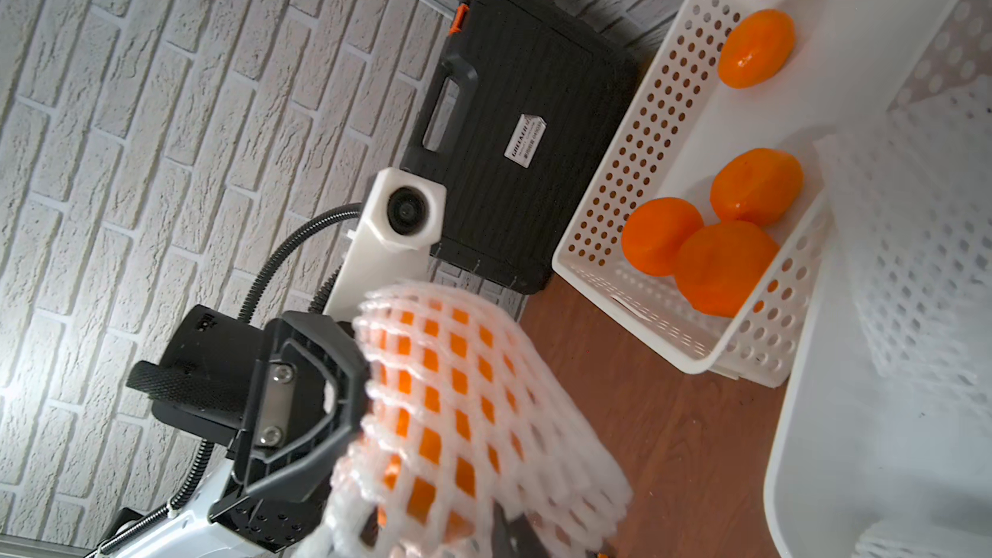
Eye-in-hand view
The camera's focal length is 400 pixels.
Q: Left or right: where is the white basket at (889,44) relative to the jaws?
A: right
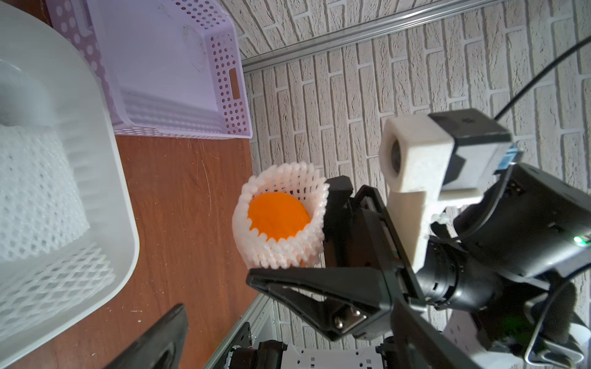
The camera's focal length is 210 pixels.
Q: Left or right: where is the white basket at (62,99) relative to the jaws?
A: left
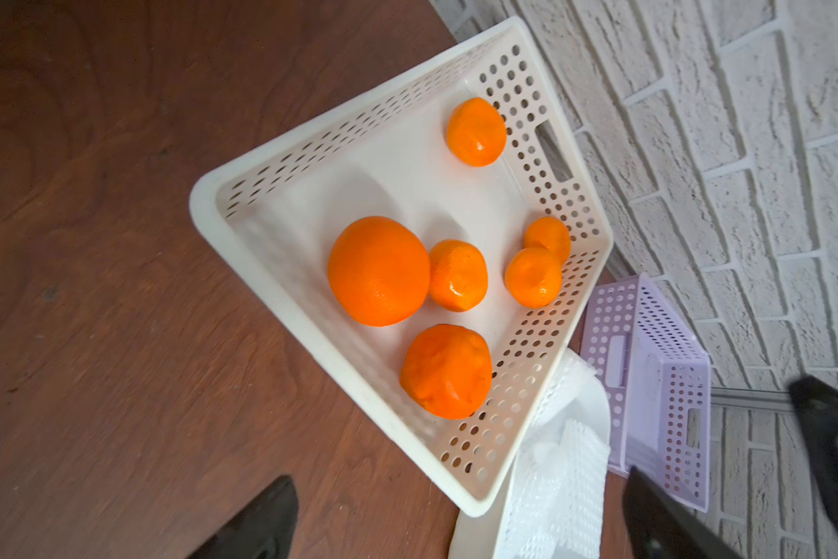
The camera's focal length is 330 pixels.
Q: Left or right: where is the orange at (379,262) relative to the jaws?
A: left
